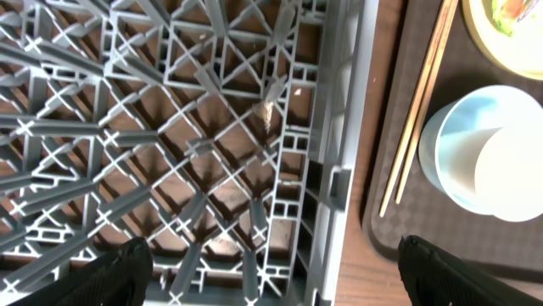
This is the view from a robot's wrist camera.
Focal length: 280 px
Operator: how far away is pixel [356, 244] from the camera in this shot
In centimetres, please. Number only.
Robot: 30.2
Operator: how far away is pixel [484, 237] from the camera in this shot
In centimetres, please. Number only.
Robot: 31.6
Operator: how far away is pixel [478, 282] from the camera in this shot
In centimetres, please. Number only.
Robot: 6.2
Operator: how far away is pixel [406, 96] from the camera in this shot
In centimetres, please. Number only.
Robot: 29.5
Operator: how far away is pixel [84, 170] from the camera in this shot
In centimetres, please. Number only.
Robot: 26.8
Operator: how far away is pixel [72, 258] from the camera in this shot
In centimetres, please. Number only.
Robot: 26.1
